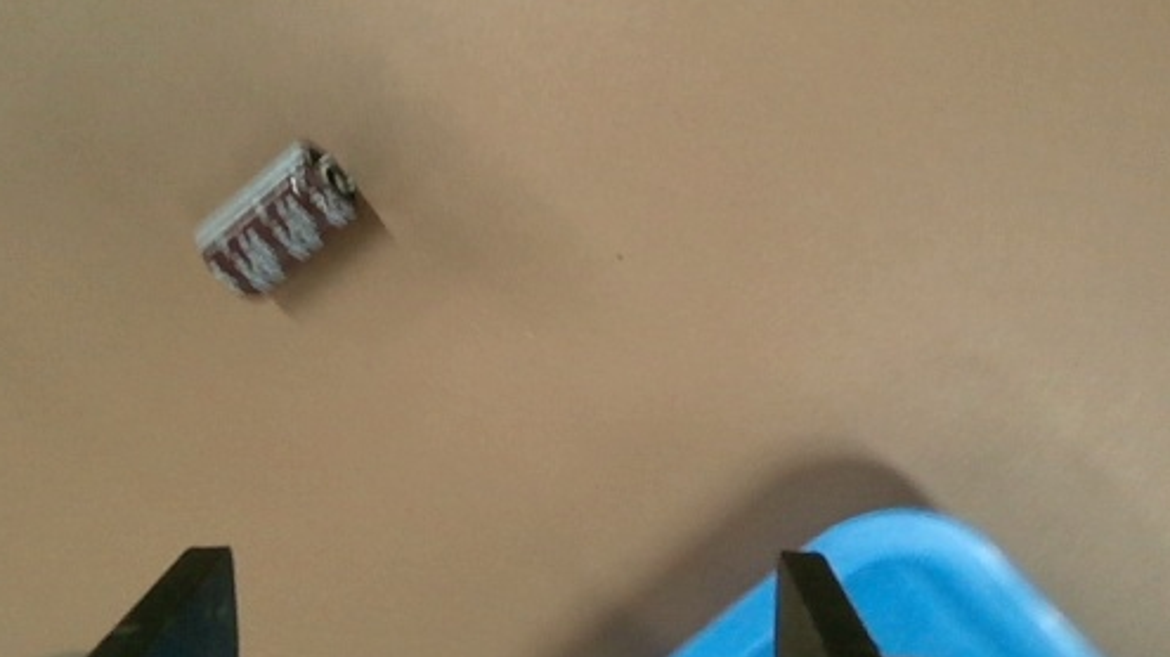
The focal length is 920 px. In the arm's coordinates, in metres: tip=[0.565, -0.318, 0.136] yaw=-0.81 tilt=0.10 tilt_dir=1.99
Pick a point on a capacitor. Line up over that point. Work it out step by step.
Capacitor: pixel (284, 218)
Spot straight below the gripper: (572, 416)
Gap right in the picture ≈ -0.084 m
Gap up in the picture ≈ 0.068 m
Picture right, in the arm's axes = (cos(yaw), sin(yaw)) = (cos(-0.81), sin(-0.81)) = (0.689, -0.724)
Picture up, in the arm's axes = (-sin(yaw), cos(yaw)) = (0.724, 0.689)
Move = gap right · picture right + gap up · picture up = -0.084 · (0.689, -0.724) + 0.068 · (0.724, 0.689) = (-0.009, 0.108) m
Goal = tip + move = (0.565, -0.318) + (-0.009, 0.108) = (0.556, -0.210) m
Length of the move = √((-0.009)² + 0.108²) = 0.108 m
Lined up already (within 0.02 m)? 0.108 ≥ 0.02, so no
